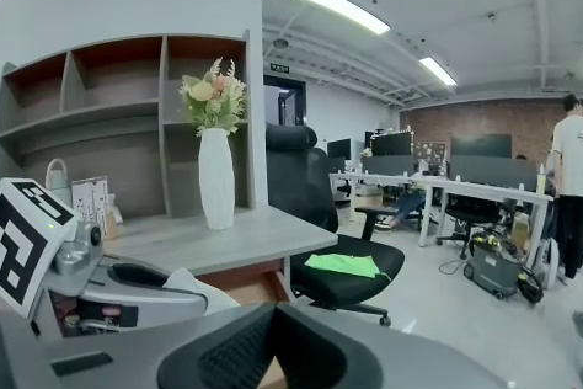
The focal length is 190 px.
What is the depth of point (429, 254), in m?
1.659
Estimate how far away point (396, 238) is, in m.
2.138
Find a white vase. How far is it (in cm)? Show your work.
Position in the image: (217, 177)
Endpoints: (199, 179), (234, 179)
Size in the image = 234 - 199 = 35 px
Real size: about 7.1 cm
Distance = focal length * real size / size in the image = 190 * 7.1 / 35 = 38.5 cm
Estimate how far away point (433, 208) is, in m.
2.807
